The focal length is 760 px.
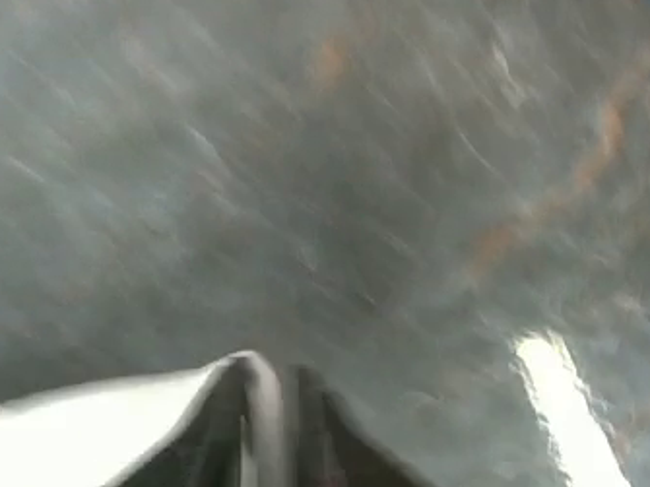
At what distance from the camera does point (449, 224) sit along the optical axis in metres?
0.302

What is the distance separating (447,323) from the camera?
300 mm

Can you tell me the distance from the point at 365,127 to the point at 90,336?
0.150 m

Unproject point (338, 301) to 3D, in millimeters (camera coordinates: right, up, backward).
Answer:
(5, -24, -309)

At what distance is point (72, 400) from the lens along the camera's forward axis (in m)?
0.326

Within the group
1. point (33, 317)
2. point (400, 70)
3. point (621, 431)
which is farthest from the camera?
point (33, 317)

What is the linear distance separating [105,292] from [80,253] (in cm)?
2.1

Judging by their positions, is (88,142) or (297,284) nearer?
(297,284)

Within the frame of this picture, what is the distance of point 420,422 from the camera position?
30.0 centimetres

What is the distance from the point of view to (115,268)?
32.7 cm

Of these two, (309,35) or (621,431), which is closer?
(621,431)

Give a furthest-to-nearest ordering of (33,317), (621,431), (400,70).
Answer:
1. (33,317)
2. (400,70)
3. (621,431)

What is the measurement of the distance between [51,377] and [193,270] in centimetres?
8.2

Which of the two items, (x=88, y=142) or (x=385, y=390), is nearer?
(x=385, y=390)

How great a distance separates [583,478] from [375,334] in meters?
0.095

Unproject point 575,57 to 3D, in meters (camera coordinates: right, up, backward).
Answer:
(0.095, 0.071, -0.298)

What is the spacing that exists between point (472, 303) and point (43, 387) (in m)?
0.190

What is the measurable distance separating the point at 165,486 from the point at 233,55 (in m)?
0.262

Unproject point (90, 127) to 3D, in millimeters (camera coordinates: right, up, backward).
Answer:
(-105, 52, -334)

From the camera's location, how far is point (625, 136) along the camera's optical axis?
0.293 m

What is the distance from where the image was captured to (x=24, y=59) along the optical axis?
0.342 metres

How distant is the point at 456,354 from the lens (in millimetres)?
299

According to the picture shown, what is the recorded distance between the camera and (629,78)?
0.294 m
